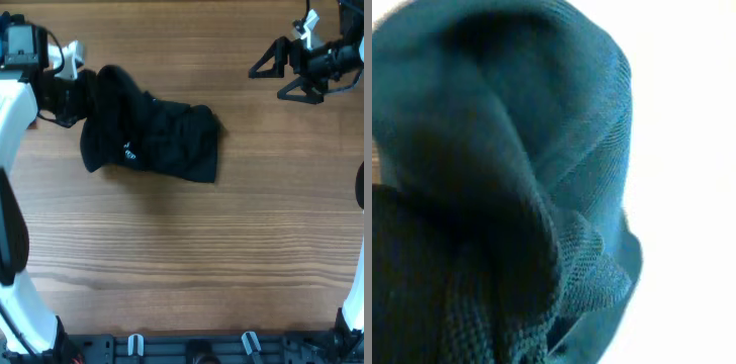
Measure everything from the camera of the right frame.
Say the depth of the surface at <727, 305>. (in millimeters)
554 millimetres
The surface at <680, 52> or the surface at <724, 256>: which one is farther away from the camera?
the surface at <724, 256>
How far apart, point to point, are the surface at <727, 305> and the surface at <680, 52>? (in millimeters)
339 millimetres
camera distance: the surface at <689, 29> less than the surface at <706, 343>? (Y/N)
Y
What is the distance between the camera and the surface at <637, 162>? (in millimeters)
349 millimetres
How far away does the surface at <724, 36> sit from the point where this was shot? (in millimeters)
434 millimetres
